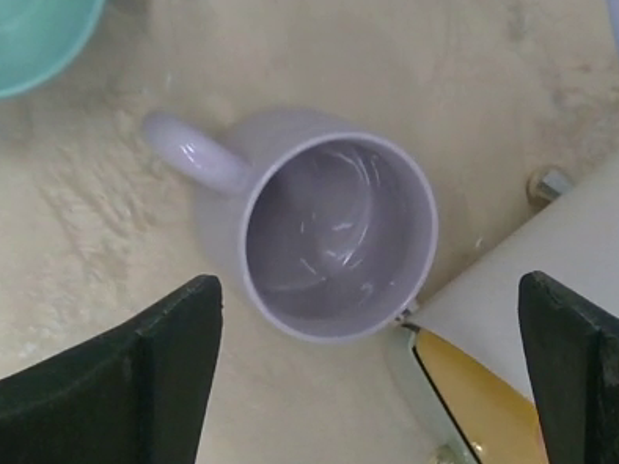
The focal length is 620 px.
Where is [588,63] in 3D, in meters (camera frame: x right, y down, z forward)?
(0.181, -0.109, 0.381)

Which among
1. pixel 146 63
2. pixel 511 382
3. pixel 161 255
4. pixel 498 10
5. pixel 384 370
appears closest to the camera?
pixel 511 382

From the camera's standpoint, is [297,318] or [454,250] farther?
[454,250]

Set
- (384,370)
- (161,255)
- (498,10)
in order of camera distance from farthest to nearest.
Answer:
(384,370), (498,10), (161,255)

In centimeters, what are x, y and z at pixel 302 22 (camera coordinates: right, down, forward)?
(-0.3, -10.8, 31.8)

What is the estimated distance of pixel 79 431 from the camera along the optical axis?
0.270ft

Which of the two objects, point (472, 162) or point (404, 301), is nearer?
point (404, 301)

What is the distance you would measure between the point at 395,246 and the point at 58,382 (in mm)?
225

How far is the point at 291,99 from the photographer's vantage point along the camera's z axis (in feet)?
1.067

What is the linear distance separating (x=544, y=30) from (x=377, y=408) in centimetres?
25.7

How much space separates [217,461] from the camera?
1.182ft

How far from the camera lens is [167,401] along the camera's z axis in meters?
0.114

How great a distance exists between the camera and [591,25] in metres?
0.375

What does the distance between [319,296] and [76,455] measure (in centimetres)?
24.1

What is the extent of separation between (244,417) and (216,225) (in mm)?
136

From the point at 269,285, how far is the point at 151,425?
0.232m

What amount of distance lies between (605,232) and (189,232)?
0.660 feet

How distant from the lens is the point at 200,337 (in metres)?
0.134

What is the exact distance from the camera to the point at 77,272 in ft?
1.024

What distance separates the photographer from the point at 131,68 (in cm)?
29.8

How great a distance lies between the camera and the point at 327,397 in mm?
374

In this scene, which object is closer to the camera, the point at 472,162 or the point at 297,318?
the point at 297,318

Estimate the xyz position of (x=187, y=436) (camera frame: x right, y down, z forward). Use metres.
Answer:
(-0.024, 0.040, 0.126)
